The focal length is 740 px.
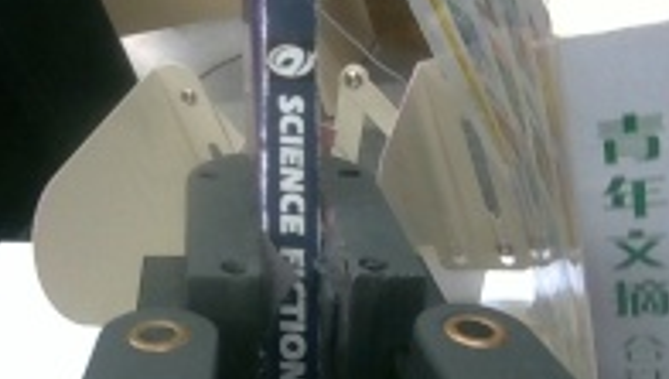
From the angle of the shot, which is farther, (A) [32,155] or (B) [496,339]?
(A) [32,155]

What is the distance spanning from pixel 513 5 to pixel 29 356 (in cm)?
44.6

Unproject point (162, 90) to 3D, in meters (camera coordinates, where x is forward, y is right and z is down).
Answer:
(0.393, -0.094, -0.054)

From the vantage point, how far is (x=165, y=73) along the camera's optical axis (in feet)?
1.274

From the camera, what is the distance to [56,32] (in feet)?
4.716

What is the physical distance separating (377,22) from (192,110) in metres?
1.674

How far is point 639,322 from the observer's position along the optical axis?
0.472 ft

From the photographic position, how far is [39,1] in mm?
1397

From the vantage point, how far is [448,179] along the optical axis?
0.370 m

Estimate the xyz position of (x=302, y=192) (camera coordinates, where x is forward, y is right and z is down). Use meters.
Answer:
(0.087, -0.004, 0.000)

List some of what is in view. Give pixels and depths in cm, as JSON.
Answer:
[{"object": "white book", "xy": [619, 134], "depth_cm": 12.0}, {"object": "rack", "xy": [121, 216], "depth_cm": 36.5}]

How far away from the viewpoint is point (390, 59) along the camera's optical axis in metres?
2.072

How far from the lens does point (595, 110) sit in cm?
11.8

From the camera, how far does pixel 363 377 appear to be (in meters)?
0.082

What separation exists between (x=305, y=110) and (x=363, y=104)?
0.931ft

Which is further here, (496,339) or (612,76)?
(612,76)

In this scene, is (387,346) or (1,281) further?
(1,281)

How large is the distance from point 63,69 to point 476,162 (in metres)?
1.313
